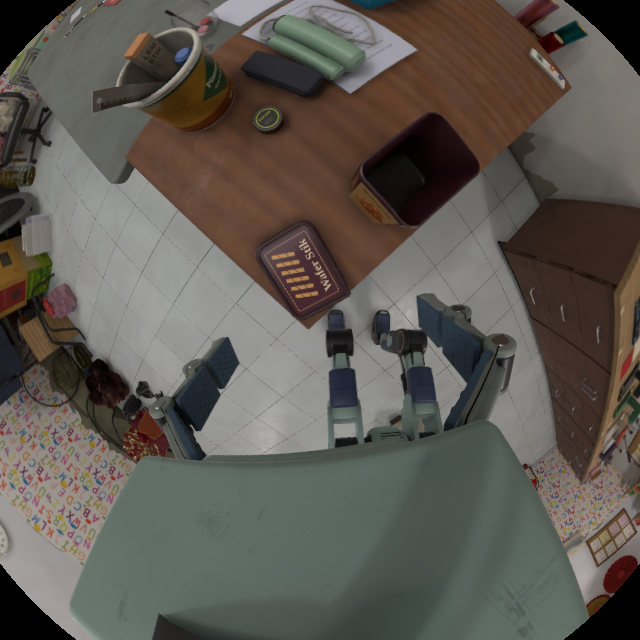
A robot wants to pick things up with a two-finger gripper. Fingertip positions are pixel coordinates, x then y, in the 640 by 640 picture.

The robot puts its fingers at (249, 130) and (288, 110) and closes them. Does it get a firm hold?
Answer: Yes

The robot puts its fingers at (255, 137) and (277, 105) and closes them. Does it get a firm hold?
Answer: Yes

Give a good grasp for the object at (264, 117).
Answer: [[251, 131], [288, 112]]

